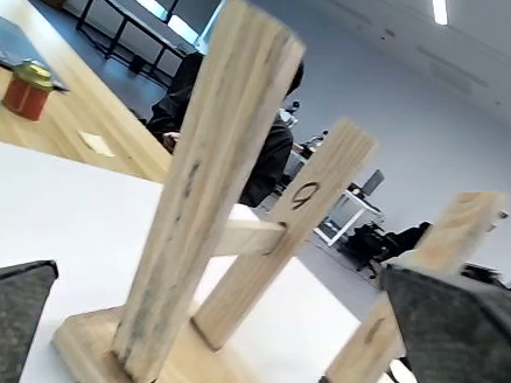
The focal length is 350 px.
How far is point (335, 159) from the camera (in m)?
0.266
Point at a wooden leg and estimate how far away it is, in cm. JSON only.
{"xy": [320, 183], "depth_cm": 27.2}
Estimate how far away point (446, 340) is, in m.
0.069
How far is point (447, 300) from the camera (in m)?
0.070
